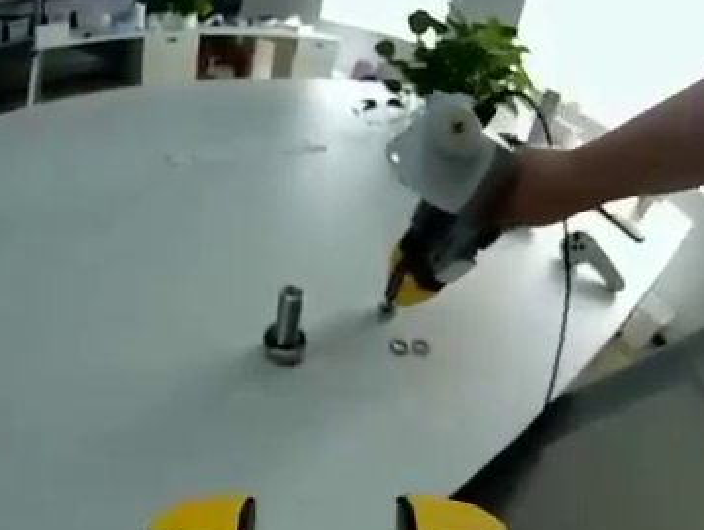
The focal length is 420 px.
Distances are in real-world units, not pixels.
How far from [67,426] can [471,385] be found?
0.349 meters

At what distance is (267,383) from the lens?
1.048 ft

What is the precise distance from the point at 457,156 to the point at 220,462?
10.47 inches

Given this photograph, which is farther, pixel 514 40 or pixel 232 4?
pixel 232 4

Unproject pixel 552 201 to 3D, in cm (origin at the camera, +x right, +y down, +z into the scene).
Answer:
(15.3, -5.2, 29.0)

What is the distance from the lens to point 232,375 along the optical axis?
31.7 centimetres

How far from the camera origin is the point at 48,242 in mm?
395

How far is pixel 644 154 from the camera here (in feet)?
0.786

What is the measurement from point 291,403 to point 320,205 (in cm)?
33.0

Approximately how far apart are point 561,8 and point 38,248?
10.441ft

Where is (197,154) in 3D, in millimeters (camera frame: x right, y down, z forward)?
(-255, -192, 649)

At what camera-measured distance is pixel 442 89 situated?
37.77 inches

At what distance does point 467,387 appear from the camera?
1.195 ft

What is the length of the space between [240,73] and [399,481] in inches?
161.49

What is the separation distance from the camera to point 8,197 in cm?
45.2

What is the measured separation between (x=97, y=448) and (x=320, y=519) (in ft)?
0.547

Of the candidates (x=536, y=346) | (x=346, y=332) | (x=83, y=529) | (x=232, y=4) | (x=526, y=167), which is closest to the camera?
(x=83, y=529)

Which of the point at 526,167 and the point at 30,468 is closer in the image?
the point at 30,468

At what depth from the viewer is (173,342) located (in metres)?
0.329

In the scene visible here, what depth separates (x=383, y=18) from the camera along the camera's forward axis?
3.533 metres

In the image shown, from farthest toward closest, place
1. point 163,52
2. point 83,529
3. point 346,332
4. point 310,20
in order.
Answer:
point 310,20 → point 163,52 → point 346,332 → point 83,529

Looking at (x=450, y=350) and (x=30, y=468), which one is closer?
(x=30, y=468)

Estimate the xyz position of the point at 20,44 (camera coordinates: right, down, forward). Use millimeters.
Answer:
(-3620, -2692, 3092)
